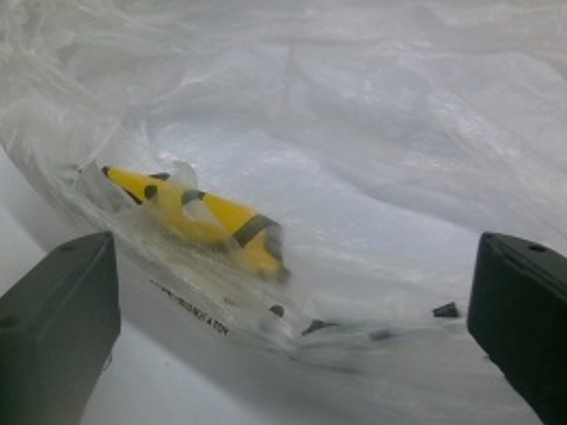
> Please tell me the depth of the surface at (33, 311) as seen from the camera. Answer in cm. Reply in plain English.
Relative to the camera, the surface at (33, 311) sits at a depth of 6.8 cm.
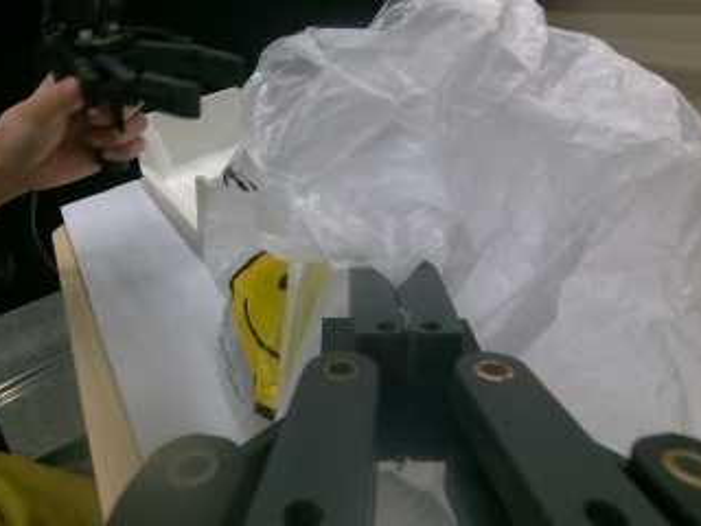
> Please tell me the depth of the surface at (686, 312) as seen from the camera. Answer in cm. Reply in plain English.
Relative to the camera, the surface at (686, 312) sits at a depth of 14.5 cm.
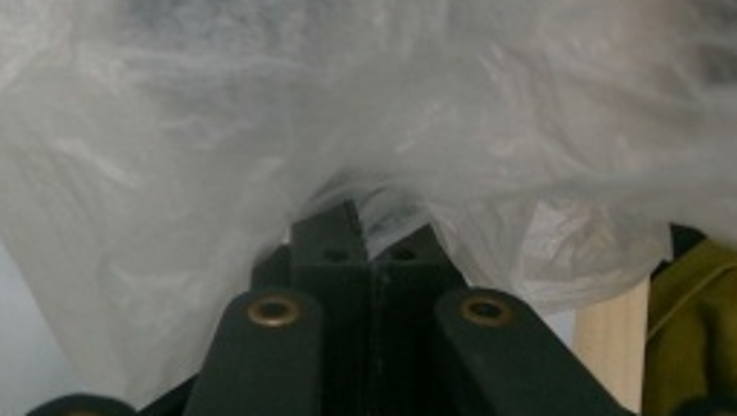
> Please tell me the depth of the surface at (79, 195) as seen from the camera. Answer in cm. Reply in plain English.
Relative to the camera, the surface at (79, 195) sits at a depth of 14.6 cm.
